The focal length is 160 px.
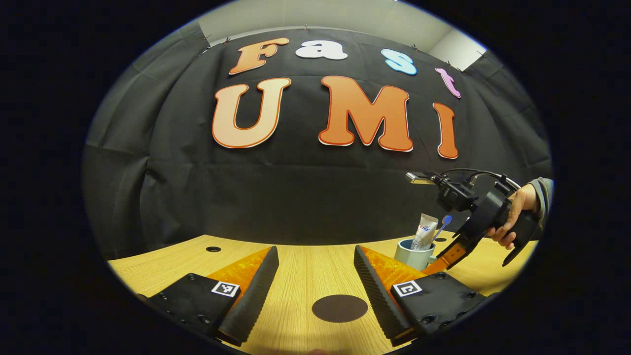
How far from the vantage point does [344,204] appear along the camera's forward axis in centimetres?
54.2

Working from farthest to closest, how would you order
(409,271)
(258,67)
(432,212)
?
(432,212), (258,67), (409,271)

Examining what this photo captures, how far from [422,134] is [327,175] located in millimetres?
446

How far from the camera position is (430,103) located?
510 mm

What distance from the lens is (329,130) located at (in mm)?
498

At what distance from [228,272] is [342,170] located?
48.3cm

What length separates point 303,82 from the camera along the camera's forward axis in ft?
1.600

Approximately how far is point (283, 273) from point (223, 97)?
0.763m

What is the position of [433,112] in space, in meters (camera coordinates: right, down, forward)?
(0.547, -0.367, 0.512)

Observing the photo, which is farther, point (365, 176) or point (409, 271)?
point (365, 176)

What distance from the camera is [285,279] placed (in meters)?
0.355

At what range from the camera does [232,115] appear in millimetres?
483

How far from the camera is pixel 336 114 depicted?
1.621 feet

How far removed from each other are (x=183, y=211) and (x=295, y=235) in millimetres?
499

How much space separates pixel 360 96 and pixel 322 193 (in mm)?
430

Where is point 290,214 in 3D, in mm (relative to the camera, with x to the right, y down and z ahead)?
(-87, 130, 539)

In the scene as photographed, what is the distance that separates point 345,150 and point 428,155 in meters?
0.373

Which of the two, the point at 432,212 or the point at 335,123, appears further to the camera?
the point at 432,212

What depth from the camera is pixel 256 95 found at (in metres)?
0.486

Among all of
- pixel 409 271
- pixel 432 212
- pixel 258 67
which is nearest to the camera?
pixel 409 271

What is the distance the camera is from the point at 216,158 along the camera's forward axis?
50.0cm

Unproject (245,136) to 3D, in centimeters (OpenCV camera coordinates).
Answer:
(-24.1, -17.8, 48.8)

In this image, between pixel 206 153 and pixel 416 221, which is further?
pixel 416 221
